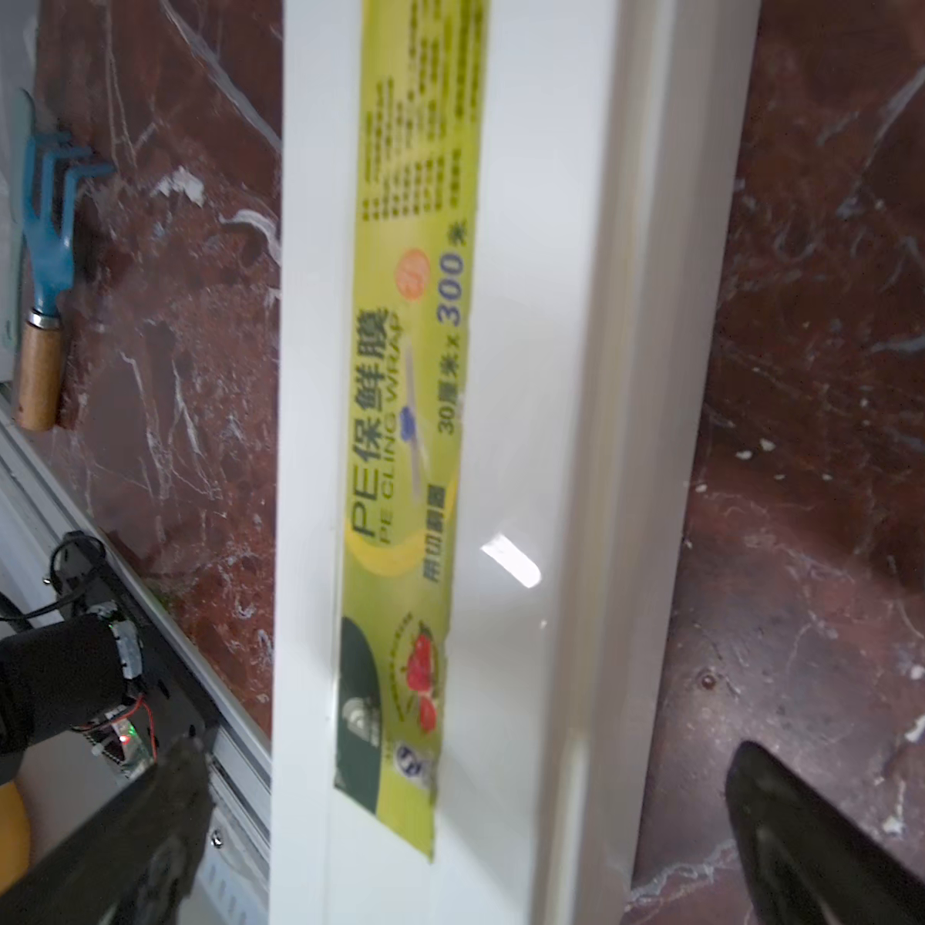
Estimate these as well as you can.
What's the hand-relative offset to the yellow-green label @ (420, 36)?
Options: 1.3 centimeters to the left, then 11.0 centimeters up, then 5.3 centimeters forward | 1.3 centimeters to the left, then 11.0 centimeters down, then 5.3 centimeters forward
1.3 centimeters to the left, then 11.0 centimeters up, then 5.3 centimeters forward
